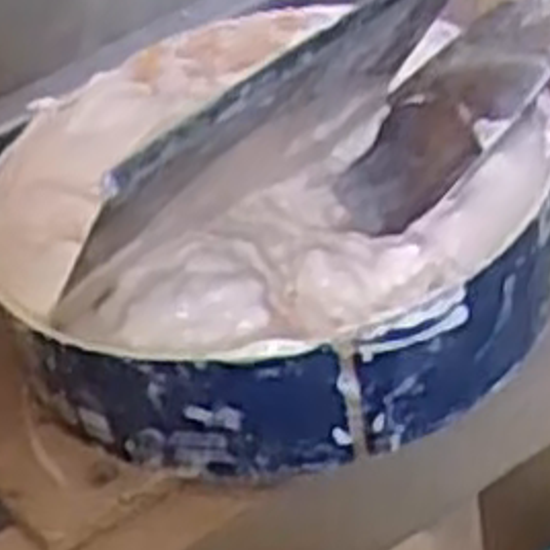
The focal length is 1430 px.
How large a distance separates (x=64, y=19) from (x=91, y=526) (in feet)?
0.659

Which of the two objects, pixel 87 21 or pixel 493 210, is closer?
pixel 493 210

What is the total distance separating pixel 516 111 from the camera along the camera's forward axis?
0.366 m

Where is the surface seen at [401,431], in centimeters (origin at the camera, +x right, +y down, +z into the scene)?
(2.9, 3.6, 32.5)

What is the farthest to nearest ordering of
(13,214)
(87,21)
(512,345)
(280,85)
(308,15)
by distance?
(87,21), (308,15), (13,214), (512,345), (280,85)

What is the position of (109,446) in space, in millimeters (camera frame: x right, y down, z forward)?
(-39, 41, 338)

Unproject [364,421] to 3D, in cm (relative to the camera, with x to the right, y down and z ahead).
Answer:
(2.0, 3.3, 32.0)

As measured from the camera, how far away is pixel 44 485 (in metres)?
0.337

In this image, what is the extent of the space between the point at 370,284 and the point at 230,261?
0.034 metres

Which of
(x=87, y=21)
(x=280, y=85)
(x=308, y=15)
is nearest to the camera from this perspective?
(x=280, y=85)

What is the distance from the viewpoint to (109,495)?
0.331 metres

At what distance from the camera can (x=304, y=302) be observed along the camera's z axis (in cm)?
34.1

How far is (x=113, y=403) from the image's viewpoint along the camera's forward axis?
323 millimetres

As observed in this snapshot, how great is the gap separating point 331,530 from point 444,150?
0.101m

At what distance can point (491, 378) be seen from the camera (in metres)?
0.336

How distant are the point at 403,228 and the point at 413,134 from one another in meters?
0.035

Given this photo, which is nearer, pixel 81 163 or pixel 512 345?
pixel 512 345

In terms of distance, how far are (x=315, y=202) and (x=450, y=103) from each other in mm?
44

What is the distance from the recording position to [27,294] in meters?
0.346

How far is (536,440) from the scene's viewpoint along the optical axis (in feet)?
1.304

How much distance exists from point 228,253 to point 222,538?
0.067 meters

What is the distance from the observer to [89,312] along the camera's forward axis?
1.122 ft
